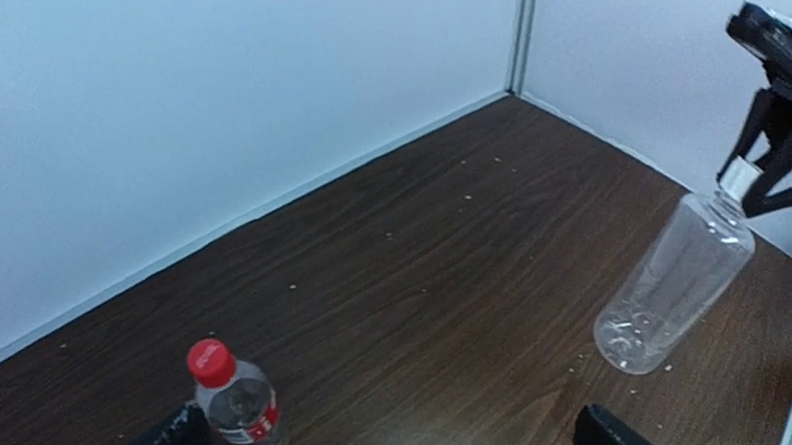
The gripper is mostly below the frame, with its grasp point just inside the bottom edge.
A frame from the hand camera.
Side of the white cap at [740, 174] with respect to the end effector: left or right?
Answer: The answer is right.
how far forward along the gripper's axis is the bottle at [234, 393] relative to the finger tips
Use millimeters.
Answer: Roughly 141 millimeters ahead of the tips.
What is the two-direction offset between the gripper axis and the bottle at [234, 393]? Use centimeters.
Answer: The in-plane displacement from the gripper axis to the bottle at [234, 393] amounts to 11.2 centimeters to the left and 15.2 centimeters down.
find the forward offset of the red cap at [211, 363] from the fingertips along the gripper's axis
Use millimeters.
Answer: The red cap at [211, 363]: 132 millimeters.
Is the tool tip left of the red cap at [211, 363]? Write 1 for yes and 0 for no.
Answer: 0
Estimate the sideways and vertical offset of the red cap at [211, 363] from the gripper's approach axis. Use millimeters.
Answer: Shift 117 millimeters to the left and 114 millimeters down.
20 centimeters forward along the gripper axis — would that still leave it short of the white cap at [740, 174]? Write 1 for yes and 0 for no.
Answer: 0
